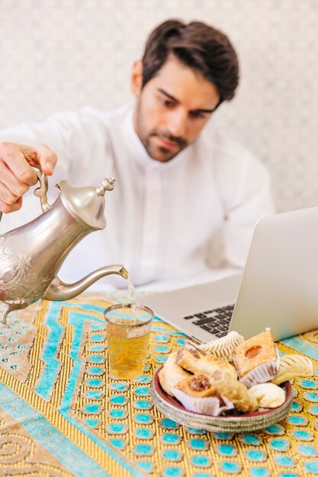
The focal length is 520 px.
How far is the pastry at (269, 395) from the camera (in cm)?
68.1
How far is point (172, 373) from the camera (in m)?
0.693
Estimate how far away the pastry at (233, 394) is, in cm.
64.3
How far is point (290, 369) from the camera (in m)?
0.742
